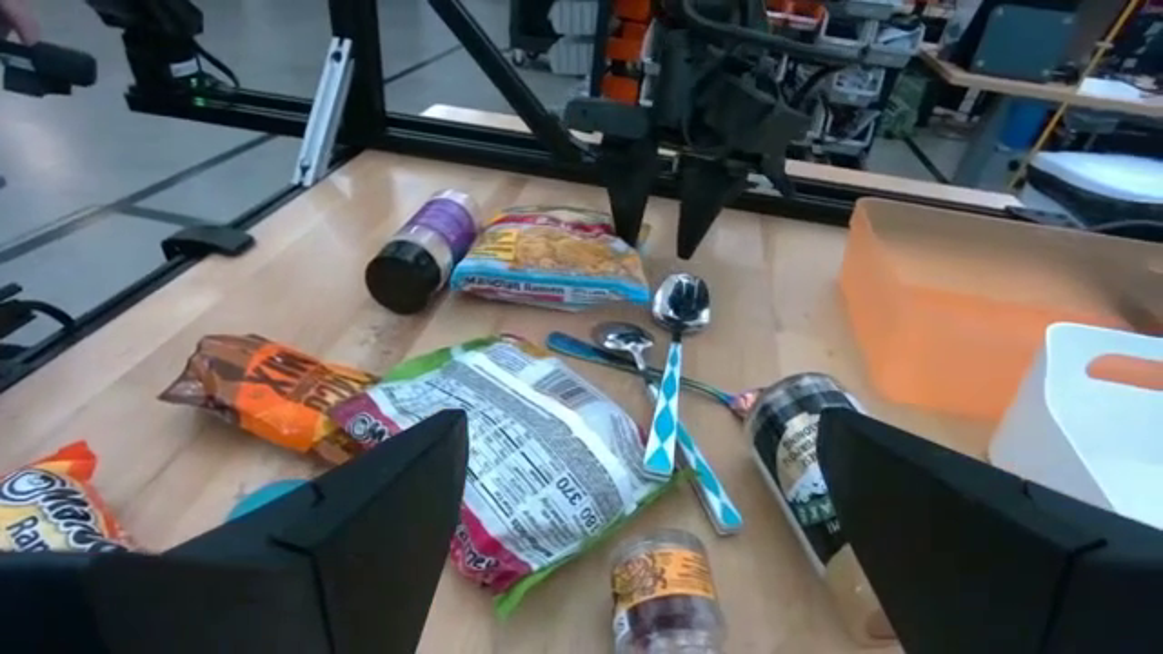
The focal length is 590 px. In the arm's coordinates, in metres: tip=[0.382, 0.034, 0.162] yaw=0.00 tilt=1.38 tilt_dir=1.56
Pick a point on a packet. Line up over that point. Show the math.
Packet: at (251, 380)
Going straight down, the gripper lands: below the picture
Gap right in the picture: about -0.169 m
Gap up in the picture: about 0.154 m
Picture right, in the arm's axes = (cos(yaw), sin(yaw)) = (cos(0.00), sin(0.00)) = (1.000, 0.000)
Picture up, in the arm's axes = (-sin(yaw), cos(yaw)) = (0.000, 1.000)
Move = gap right * picture right + gap up * picture up = -0.169 * (1.000, 0.000) + 0.154 * (0.000, 1.000) = (-0.169, 0.154) m
Goal = tip + move = (0.382, 0.034) + (-0.169, 0.154) = (0.213, 0.188) m
Distance to move = sqrt((-0.169)^2 + 0.154^2) = 0.229 m
Lined up already (within 0.02 m)? 0.229 >= 0.02, so no
